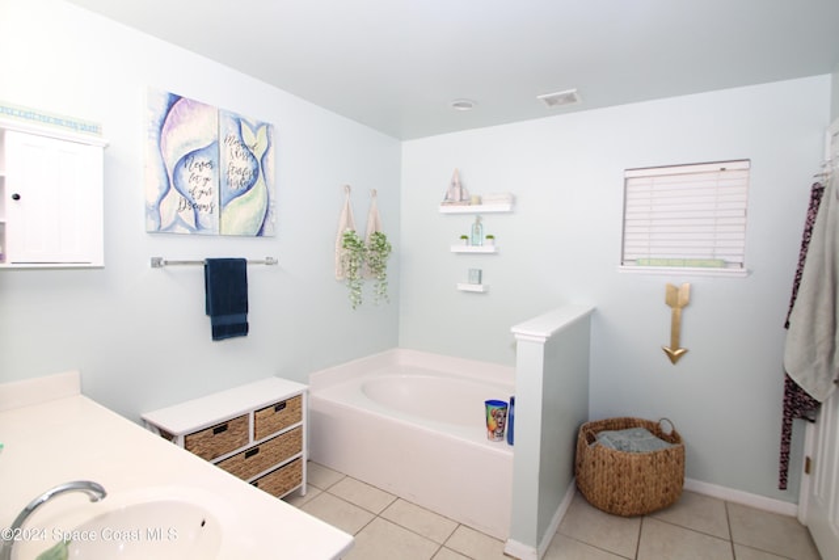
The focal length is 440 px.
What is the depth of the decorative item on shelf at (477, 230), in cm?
324.3
